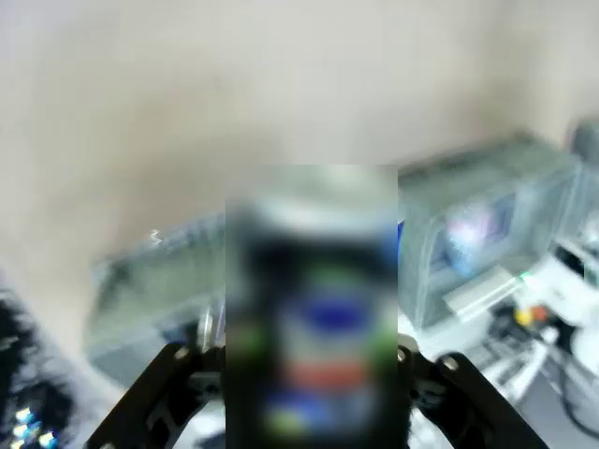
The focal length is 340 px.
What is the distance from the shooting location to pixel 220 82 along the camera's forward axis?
11.11 inches

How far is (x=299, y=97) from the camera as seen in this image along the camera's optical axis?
0.310 metres

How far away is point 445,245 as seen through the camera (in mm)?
476

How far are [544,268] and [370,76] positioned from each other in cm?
77.8

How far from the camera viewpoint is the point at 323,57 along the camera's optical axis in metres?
0.294

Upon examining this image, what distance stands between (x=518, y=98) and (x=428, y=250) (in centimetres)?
27.3

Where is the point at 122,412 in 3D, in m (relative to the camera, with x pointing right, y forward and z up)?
(-0.052, 0.080, -0.054)

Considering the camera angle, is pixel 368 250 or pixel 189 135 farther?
pixel 189 135

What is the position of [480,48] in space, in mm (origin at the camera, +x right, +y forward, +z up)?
(217, 325, 217)

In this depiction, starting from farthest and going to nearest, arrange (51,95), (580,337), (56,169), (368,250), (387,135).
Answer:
(580,337) → (387,135) → (56,169) → (51,95) → (368,250)

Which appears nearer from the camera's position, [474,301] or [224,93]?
[224,93]

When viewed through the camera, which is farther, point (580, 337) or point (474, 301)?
point (580, 337)

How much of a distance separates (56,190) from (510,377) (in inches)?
55.08

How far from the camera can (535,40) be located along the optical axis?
33.5 cm

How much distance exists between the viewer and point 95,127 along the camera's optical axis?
0.267m

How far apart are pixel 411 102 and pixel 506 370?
3.689 feet

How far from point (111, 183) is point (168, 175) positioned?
6.0 centimetres

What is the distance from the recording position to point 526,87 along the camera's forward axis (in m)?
0.371

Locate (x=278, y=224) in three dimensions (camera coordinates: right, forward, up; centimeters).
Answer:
(-0.6, 9.5, 0.1)

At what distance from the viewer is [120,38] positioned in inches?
9.16

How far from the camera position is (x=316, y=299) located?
0.097 meters

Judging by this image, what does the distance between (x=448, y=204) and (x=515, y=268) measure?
0.286 m

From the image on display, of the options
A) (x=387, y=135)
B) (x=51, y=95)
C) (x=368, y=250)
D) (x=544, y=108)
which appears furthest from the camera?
(x=544, y=108)
